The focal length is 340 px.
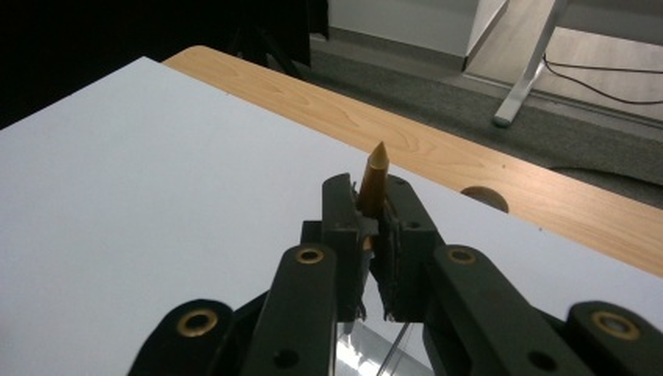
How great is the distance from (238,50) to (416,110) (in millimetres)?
830

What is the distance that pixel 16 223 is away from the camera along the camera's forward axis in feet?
1.094

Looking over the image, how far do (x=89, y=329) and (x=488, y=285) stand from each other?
307 mm

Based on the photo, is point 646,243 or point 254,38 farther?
point 254,38

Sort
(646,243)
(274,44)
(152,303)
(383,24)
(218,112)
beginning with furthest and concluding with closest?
(383,24) > (274,44) > (218,112) > (646,243) > (152,303)

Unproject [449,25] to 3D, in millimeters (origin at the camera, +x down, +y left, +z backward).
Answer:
(-714, -524, -1494)

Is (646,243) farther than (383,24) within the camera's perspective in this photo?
No

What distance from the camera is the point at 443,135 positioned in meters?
0.412

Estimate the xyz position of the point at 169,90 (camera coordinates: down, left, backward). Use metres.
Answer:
(-0.137, 0.226, -0.475)

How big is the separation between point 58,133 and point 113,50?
72.9 cm

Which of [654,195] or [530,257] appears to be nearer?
[530,257]

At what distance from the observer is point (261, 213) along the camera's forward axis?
32.5 centimetres

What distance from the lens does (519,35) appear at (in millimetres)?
1768

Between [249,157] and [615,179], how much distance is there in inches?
50.76

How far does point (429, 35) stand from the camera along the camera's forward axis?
157.0 cm

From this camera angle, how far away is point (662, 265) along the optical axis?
290 millimetres

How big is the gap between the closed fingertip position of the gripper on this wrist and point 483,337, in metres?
0.065

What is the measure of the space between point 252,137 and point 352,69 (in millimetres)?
1385

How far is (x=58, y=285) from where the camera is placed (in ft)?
0.941

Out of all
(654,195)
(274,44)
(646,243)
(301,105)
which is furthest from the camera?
(274,44)

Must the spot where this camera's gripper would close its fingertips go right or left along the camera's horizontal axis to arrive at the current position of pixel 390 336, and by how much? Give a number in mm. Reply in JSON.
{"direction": "right", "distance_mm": 34}

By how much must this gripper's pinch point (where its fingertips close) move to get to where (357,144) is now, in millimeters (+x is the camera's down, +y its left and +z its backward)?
(-58, -23, -297)

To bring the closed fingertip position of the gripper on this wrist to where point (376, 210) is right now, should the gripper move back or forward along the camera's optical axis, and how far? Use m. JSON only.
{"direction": "back", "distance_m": 0.018}

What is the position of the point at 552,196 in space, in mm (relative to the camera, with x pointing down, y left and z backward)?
(9, -226, -343)

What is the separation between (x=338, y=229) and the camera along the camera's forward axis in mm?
80

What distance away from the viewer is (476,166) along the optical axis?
1.233ft

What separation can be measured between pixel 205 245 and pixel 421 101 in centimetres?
133.9
